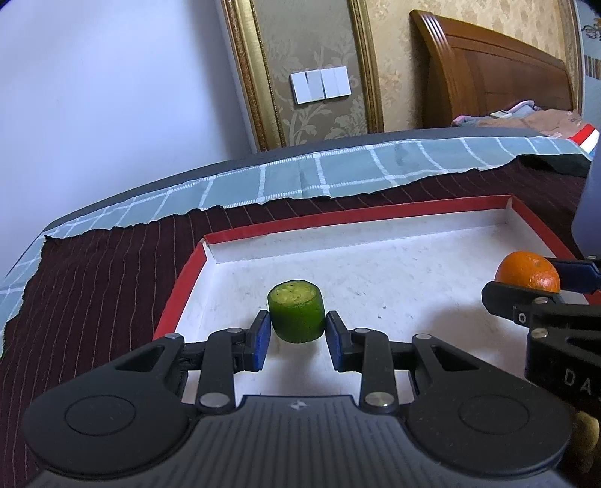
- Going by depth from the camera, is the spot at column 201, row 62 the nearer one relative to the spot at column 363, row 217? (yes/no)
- No
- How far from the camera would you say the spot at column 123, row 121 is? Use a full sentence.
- Measured from the camera, the spot at column 123, row 121 is 63.6 centimetres away.
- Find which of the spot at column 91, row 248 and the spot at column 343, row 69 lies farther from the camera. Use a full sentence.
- Comparing the spot at column 91, row 248 with the spot at column 343, row 69, the object at greater depth is the spot at column 343, row 69.
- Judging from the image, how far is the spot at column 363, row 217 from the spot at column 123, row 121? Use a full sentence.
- The distance separating the spot at column 363, row 217 and the spot at column 123, row 121 is roughly 76.3 centimetres.
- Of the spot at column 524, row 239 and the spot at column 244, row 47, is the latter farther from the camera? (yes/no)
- Yes
